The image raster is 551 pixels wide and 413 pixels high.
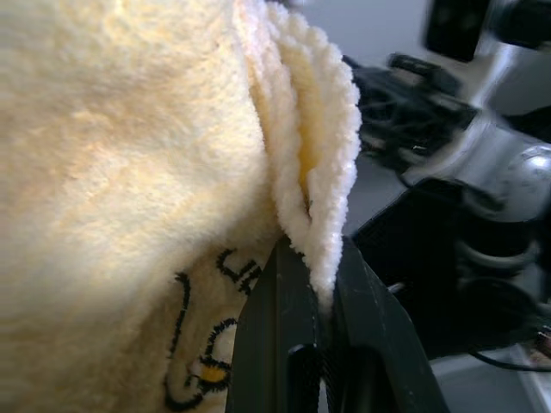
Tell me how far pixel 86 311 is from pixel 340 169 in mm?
65

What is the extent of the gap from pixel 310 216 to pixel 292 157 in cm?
1.5

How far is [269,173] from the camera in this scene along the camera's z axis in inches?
3.25

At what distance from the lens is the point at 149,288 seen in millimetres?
87

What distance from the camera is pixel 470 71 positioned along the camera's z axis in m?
0.19

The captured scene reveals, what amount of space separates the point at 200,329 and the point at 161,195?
1.73 inches

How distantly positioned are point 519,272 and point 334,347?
0.29 m

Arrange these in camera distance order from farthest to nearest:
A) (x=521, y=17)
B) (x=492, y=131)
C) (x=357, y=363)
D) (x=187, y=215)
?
(x=492, y=131)
(x=521, y=17)
(x=187, y=215)
(x=357, y=363)

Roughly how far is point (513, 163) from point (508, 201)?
0.03 meters

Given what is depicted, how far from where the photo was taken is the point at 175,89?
0.208ft

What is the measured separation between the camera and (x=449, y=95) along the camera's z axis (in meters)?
0.18

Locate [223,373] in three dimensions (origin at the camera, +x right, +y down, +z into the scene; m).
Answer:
(-0.015, 0.046, 0.094)

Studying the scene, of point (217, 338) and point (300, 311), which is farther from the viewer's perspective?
point (217, 338)

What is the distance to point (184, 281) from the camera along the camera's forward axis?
0.09m

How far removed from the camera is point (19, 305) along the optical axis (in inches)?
2.68

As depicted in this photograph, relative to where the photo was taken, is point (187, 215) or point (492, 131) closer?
point (187, 215)

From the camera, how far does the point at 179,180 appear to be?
7.7 centimetres

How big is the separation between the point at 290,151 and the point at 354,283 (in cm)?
3.3

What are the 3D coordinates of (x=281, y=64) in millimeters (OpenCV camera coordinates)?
(1, -34, 80)

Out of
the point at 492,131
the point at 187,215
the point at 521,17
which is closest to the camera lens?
the point at 187,215

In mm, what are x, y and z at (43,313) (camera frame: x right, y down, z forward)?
(-49, 22, 70)

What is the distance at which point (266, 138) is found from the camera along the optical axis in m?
0.08
